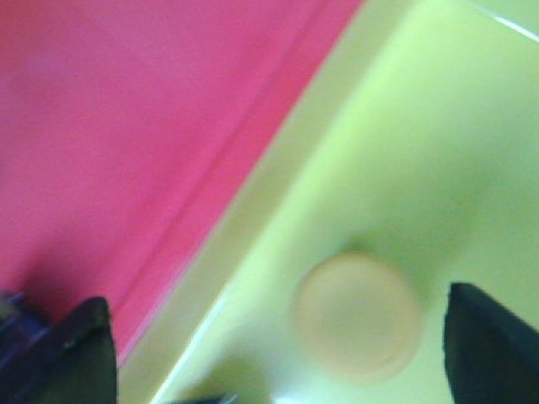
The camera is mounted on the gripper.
How far in front of the end effector tip, along its axis, is the yellow tray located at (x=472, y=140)?
A) 0.14 m B) 0.23 m
Answer: A)
L/R offset to the yellow tray from the tips?
A) right by 0.08 m B) left by 0.08 m
Answer: A)
